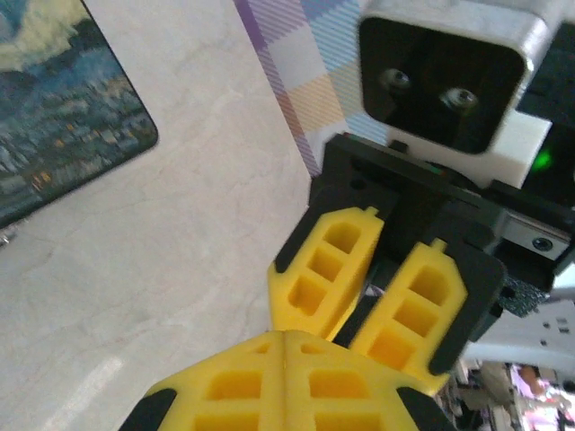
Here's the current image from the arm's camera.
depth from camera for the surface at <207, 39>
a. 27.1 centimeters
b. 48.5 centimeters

b.

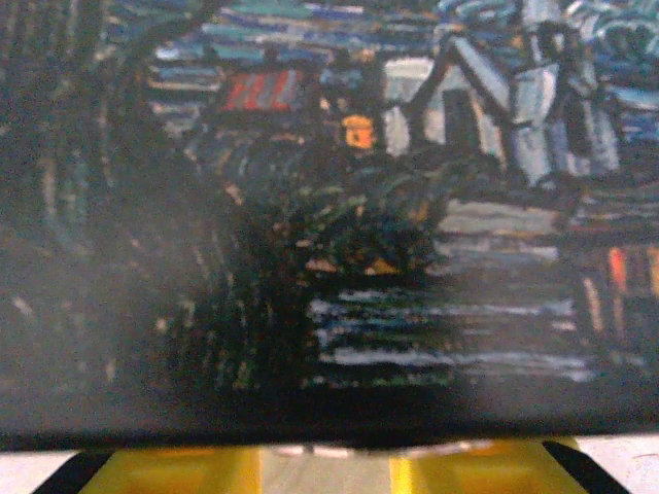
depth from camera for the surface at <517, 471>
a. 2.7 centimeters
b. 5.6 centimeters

b.

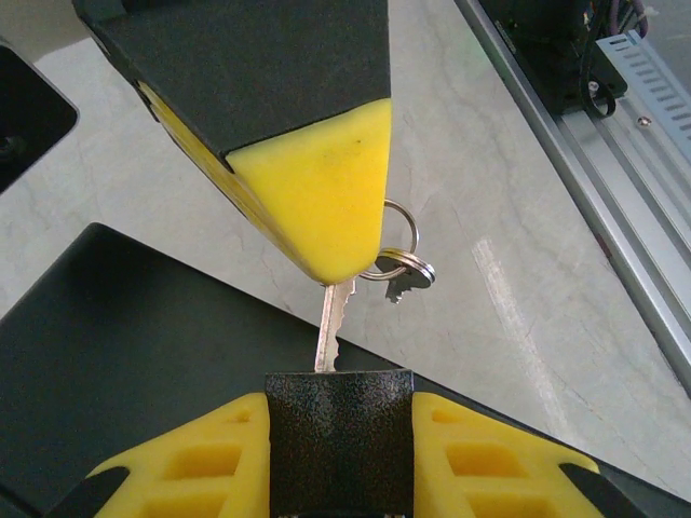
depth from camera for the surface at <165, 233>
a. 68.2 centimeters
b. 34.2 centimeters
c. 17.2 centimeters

b.

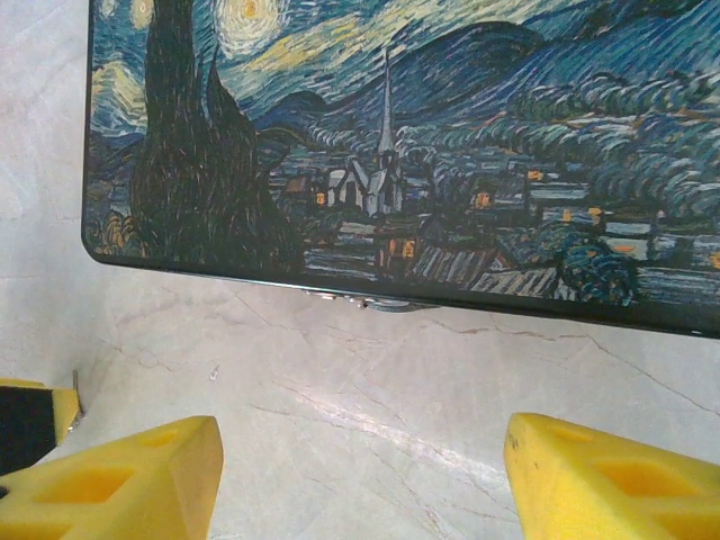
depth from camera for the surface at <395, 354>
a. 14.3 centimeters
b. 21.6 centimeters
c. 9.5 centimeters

b.

